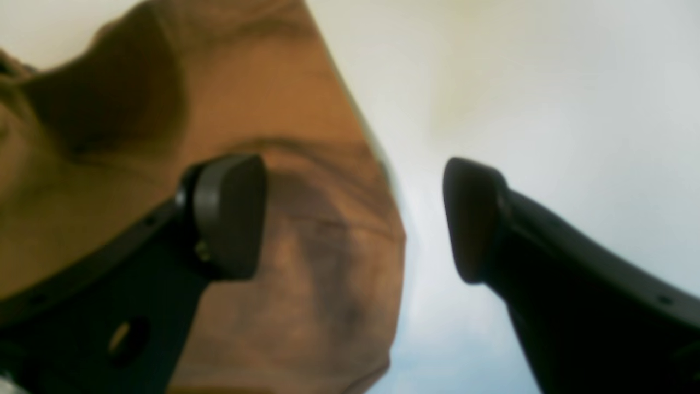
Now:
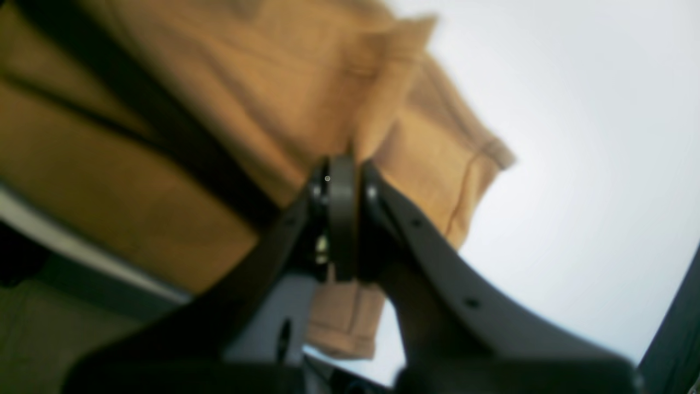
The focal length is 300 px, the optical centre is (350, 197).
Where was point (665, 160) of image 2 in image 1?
out of view
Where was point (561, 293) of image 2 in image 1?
out of view
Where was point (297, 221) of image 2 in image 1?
on the gripper
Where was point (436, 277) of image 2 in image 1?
on the gripper
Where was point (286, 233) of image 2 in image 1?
on the gripper
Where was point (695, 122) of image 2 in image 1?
out of view
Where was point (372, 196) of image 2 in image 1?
moved
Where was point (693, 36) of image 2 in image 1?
out of view
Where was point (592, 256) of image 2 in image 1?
out of view
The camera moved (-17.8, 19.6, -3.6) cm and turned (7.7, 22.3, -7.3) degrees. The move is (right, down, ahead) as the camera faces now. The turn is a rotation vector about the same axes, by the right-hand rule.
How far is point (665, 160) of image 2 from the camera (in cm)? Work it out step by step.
Match in image 1: out of view, so can't triangulate
Estimated depth ≈ 29.5 cm
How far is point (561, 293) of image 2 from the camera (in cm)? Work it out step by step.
Match in image 1: out of view, so can't triangulate
Estimated depth ≈ 27.4 cm
